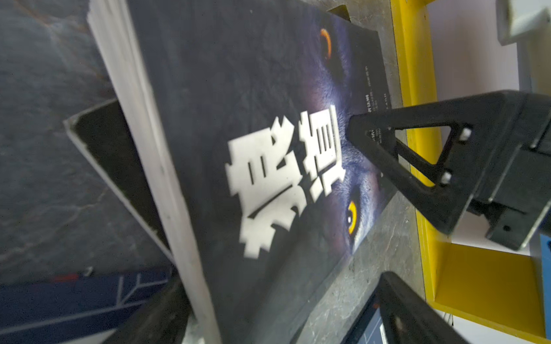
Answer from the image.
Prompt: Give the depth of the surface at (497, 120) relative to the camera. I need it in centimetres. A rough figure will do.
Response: 9 centimetres.

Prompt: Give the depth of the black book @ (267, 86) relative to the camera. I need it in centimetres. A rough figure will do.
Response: 9 centimetres.

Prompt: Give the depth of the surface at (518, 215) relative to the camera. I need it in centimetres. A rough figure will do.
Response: 10 centimetres.

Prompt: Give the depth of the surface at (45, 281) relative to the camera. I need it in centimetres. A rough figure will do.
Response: 7 centimetres.

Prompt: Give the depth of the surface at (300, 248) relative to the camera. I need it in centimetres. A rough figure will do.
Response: 11 centimetres.

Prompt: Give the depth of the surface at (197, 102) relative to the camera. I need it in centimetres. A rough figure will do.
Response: 7 centimetres.

